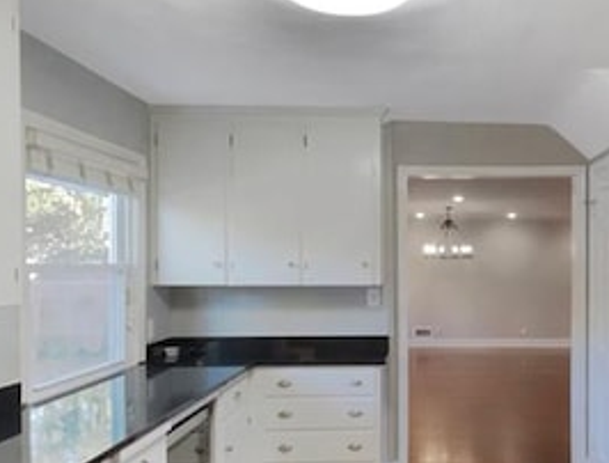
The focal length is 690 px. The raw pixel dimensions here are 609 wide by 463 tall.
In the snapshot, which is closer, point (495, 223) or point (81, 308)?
point (81, 308)

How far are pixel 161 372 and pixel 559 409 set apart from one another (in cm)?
446

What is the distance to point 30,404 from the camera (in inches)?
118

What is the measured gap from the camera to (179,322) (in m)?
4.58

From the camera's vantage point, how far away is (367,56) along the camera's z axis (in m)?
3.23

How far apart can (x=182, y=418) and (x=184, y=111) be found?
213 cm

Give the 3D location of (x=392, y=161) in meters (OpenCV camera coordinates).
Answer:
(0.60, -0.44, 4.58)

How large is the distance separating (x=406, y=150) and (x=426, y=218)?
769 cm

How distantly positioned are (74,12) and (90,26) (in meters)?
0.15

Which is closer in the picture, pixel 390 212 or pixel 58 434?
pixel 58 434

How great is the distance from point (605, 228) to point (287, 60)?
7.03 feet

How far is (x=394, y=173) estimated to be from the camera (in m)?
4.58

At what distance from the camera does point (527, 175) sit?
455cm

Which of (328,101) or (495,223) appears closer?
(328,101)

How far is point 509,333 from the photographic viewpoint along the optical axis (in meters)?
12.1

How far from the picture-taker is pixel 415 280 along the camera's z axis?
12.6 metres

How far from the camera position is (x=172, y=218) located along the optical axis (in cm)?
438

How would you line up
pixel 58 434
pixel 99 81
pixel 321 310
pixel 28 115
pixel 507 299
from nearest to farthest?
pixel 58 434 < pixel 28 115 < pixel 99 81 < pixel 321 310 < pixel 507 299

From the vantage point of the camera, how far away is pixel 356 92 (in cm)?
391

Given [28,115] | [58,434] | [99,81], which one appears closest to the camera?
[58,434]

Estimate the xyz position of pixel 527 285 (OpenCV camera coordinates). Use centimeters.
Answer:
(408, 96, 1209)

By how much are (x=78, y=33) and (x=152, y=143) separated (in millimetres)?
1303

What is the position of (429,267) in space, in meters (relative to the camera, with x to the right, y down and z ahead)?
(2.33, 0.66, 12.53)
